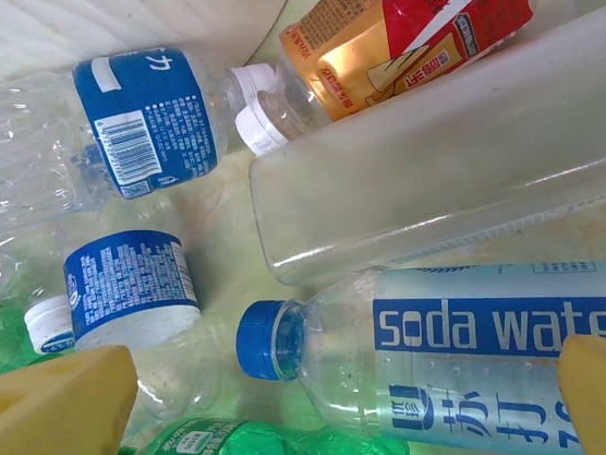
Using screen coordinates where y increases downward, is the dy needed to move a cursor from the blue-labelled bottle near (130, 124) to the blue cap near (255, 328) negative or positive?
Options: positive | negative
positive
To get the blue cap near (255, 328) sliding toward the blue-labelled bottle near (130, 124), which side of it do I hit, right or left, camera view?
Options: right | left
right
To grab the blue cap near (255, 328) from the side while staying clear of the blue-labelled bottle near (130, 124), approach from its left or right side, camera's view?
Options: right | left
right
